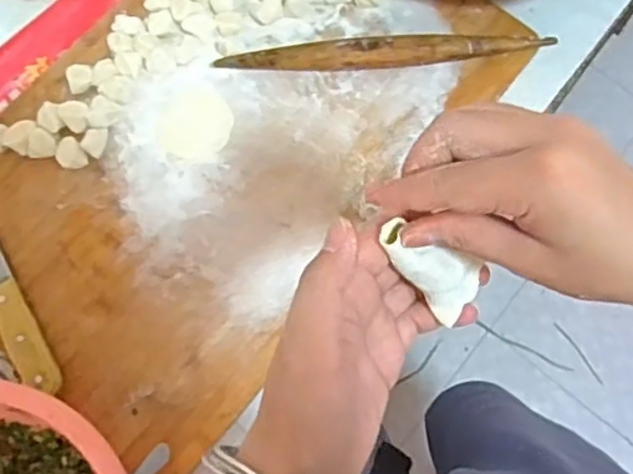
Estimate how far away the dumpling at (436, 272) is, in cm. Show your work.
Edges: (379, 234), (479, 292)
Physical size ≈ 5.2 cm
Size in pixels = √((479 − 379)² + (292 − 234)²) = 116 px
Focal length ≈ 700 px
Distance from the camera = focal length × physical size / size in pixels = 700 × 5.2 / 116 = 31.4 cm
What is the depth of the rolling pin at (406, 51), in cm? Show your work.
Edges: (216, 60), (554, 44)
Physical size ≈ 33.8 cm
Size in pixels = √((554 − 216)² + (60 − 44)²) = 338 px
Distance from the camera = focal length × physical size / size in pixels = 700 × 33.8 / 338 = 70.0 cm
